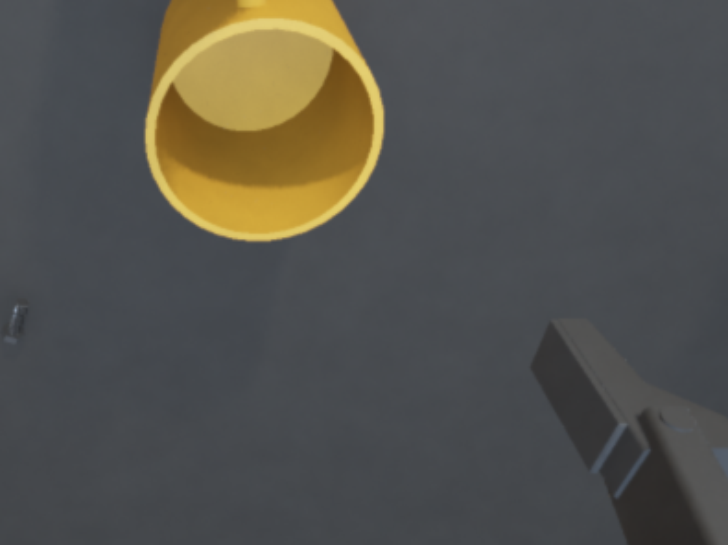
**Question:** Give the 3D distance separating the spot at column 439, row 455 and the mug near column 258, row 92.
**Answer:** Around 320 millimeters.

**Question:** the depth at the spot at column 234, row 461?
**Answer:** Around 462 millimeters.

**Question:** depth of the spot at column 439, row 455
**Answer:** Around 497 millimeters.

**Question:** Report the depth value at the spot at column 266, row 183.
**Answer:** Around 262 millimeters.

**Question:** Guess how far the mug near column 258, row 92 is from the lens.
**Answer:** Around 290 millimeters.

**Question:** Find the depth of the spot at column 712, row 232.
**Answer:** Around 404 millimeters.

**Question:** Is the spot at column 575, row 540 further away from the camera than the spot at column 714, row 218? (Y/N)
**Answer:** Y.

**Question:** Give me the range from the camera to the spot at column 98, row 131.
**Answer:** Around 286 millimeters.

